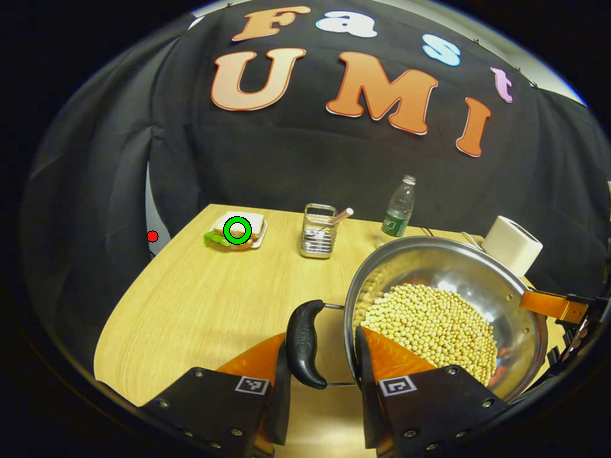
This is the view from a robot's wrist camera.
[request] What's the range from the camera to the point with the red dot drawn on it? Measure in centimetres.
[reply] 63
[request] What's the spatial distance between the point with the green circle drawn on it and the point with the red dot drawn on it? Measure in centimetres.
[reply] 49
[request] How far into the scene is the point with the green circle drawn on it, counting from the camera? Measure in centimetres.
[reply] 43
